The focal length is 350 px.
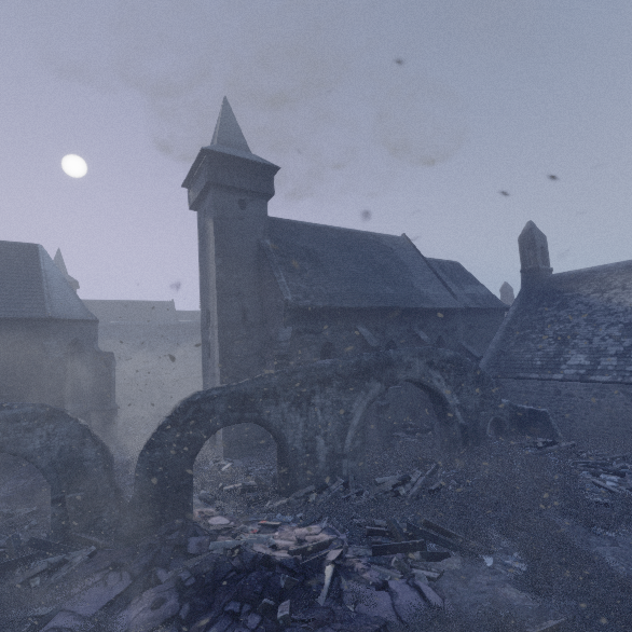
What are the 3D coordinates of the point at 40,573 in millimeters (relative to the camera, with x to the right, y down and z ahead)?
(-6392, 5954, 8077)

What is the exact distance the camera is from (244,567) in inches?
294

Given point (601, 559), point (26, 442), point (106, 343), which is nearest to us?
point (601, 559)

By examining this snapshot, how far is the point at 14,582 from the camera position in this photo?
765cm

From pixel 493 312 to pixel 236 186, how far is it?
2041cm

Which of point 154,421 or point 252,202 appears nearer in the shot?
point 252,202

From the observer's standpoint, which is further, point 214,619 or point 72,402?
point 72,402

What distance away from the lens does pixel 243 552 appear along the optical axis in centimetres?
778

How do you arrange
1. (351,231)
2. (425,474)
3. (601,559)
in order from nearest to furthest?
(601,559) → (425,474) → (351,231)

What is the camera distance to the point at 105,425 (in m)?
20.0

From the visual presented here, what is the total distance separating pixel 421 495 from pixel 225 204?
15.8 metres

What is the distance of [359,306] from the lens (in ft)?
59.0

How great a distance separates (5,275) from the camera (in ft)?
61.2

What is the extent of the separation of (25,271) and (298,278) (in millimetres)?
15365

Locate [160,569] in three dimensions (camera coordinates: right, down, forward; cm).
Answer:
(-347, 565, 776)

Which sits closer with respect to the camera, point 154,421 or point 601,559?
point 601,559

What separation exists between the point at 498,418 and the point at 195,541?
14192 millimetres

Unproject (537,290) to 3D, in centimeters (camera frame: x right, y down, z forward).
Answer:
(1506, -176, 2337)

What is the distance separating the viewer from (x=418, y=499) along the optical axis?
10.5m

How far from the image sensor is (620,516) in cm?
948

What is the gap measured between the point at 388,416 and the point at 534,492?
7.11m

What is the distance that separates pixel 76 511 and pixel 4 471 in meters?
9.02

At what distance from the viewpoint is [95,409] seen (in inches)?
788
